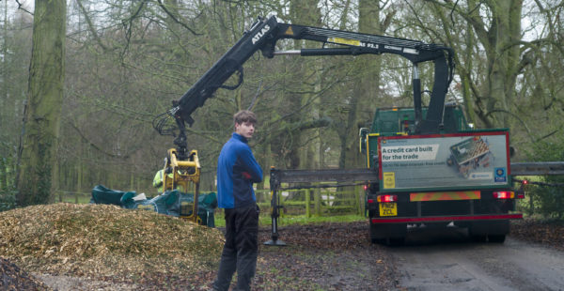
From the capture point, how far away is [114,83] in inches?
718

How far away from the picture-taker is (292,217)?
64.2 feet

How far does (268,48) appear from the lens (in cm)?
1117

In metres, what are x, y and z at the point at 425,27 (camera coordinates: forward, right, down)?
(15.77, 4.17, -3.43)

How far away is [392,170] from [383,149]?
1.35 feet

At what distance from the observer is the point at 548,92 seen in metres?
19.5

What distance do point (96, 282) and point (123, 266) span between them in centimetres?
75

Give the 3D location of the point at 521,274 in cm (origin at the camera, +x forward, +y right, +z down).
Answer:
(691, 305, 165)

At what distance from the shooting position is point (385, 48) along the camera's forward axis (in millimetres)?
10969

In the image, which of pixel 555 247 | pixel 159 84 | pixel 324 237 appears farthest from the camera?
pixel 159 84

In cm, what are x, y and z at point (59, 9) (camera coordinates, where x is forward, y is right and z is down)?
(1100, -451, -276)

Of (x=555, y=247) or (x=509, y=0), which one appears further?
(x=509, y=0)

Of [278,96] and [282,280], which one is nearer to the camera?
[282,280]

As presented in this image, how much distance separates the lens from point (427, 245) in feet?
35.0

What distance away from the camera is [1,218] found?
7.81m

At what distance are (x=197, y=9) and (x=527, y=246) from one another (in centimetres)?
1095

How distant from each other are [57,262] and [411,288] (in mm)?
4285

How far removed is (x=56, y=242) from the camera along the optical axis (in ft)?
23.5

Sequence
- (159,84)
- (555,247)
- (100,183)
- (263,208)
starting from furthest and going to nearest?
(100,183) → (263,208) → (159,84) → (555,247)

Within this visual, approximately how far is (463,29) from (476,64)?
13.2ft

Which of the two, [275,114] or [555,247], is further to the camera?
[275,114]

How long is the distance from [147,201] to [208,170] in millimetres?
8611

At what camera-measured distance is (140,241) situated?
24.9 feet
